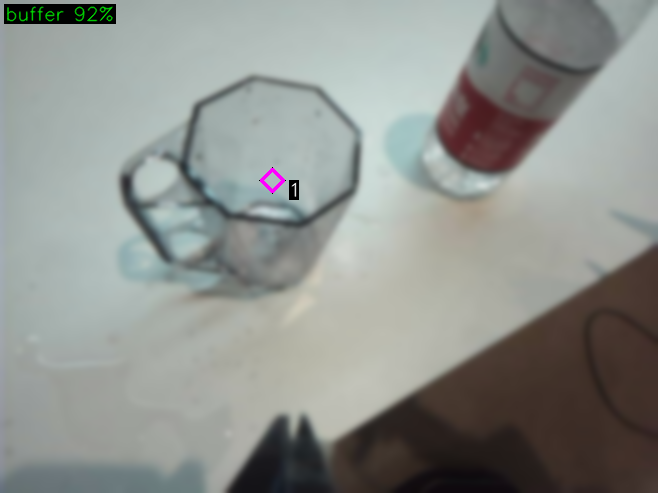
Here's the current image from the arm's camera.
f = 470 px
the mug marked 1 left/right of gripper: left
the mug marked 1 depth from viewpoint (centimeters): 29.8
